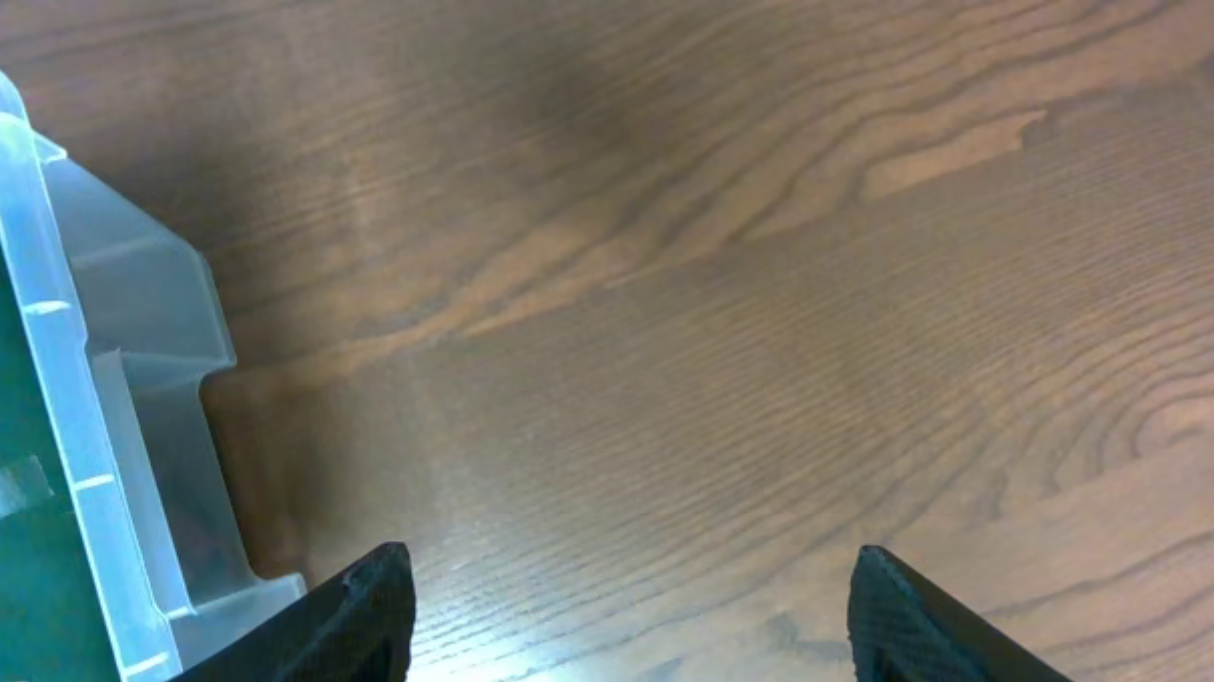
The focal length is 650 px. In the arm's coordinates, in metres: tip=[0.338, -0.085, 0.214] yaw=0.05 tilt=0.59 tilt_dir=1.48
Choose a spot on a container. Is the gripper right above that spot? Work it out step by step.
Container: at (75, 442)
Going straight down, the gripper lands at: (589, 499)
Error right in the picture ≈ -0.147 m
Error up in the picture ≈ 0.024 m
Picture right, in the arm's axes = (cos(yaw), sin(yaw)) = (cos(0.05), sin(0.05)) = (0.999, 0.050)
Picture up, in the arm's axes = (-sin(yaw), cos(yaw)) = (-0.050, 0.999)
Move = error right × picture right + error up × picture up = -0.147 × (0.999, 0.050) + 0.024 × (-0.050, 0.999) = (-0.148, 0.017) m
Goal = tip + move = (0.338, -0.085) + (-0.148, 0.017) = (0.190, -0.068) m
Distance to move = √((-0.148)² + 0.017²) = 0.149 m
Lined up (within 0.02 m)? 0.149 ≥ 0.02, so no
